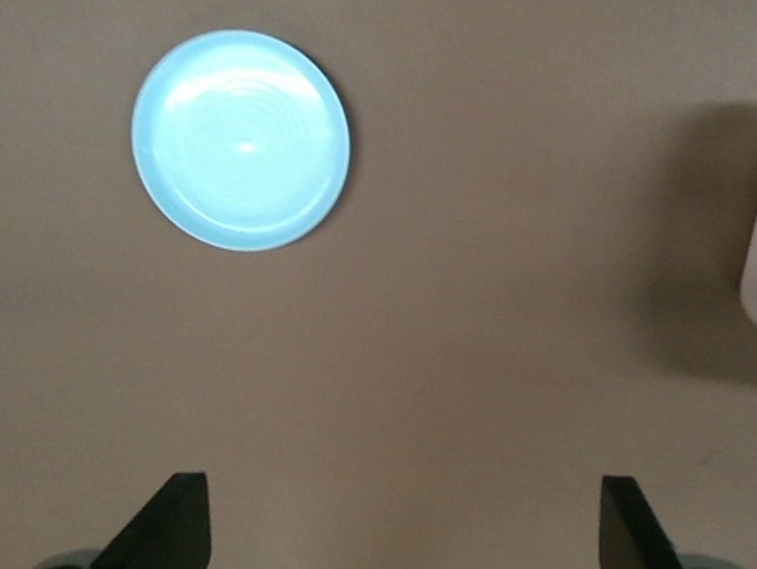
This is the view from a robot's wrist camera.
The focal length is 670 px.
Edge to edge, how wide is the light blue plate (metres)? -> approximately 0.185 metres
